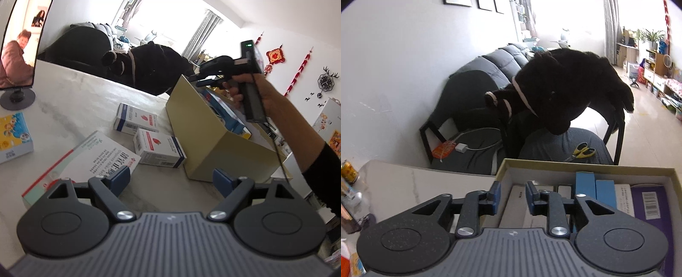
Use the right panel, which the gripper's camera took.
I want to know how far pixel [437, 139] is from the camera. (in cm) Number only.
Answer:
96.5
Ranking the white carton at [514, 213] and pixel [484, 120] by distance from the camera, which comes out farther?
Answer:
pixel [484, 120]
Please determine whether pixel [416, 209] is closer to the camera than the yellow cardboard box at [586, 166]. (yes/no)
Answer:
yes
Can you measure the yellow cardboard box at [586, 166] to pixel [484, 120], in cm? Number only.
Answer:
93.7
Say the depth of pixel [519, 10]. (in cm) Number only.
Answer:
264.9
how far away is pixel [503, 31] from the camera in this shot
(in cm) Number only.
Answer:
215.0
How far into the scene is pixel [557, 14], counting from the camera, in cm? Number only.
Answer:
288.1
